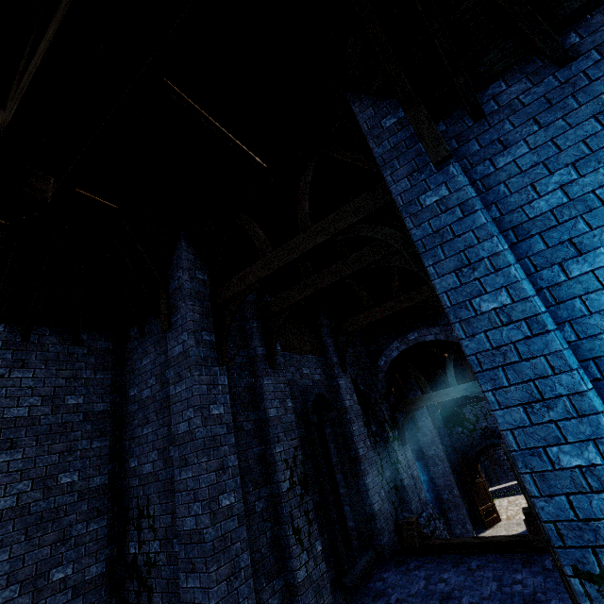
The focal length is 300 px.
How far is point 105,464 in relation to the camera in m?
6.75

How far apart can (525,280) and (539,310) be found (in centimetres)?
33

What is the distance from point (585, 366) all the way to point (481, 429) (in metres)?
18.4

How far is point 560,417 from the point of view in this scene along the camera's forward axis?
8.82ft

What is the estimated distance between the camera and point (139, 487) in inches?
250

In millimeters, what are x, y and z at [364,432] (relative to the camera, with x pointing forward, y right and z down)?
(10156, 2111, 4396)

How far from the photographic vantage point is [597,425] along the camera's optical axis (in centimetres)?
255

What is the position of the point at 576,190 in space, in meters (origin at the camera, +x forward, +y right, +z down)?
(3.21, 2.91, -1.19)

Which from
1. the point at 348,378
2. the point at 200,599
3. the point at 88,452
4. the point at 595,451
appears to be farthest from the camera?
the point at 348,378

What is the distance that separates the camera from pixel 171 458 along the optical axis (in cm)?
598

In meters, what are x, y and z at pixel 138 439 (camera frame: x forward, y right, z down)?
(6.74, -3.65, 3.06)

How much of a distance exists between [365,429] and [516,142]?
30.1ft

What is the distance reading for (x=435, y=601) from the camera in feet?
20.1

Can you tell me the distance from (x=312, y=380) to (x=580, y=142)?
25.9ft

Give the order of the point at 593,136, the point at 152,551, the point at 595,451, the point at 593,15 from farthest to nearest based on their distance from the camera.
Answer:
the point at 152,551 > the point at 593,15 > the point at 593,136 > the point at 595,451

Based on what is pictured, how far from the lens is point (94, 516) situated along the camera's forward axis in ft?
20.5

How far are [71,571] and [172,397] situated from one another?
144 inches

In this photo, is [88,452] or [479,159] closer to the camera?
[479,159]

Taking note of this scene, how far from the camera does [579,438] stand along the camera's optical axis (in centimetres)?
259

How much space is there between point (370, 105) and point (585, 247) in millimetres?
3458

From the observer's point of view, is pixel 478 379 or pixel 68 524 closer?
pixel 478 379

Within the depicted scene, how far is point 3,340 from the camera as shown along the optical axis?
6223 mm
